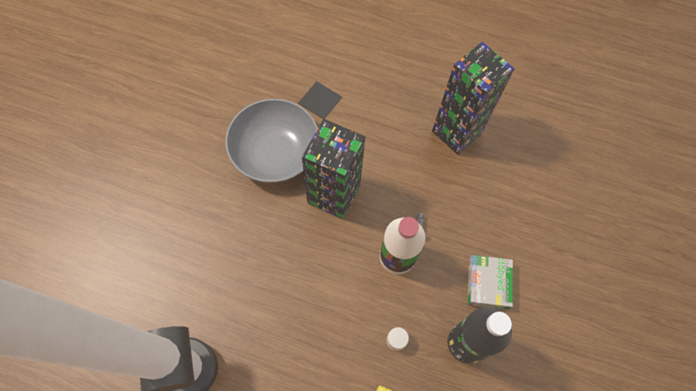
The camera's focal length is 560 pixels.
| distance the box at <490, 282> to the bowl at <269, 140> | 47.7 centimeters |
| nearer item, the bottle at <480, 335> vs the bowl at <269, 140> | the bottle |
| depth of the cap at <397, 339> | 90.4 centimeters |
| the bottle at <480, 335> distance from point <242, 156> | 52.9 centimeters |
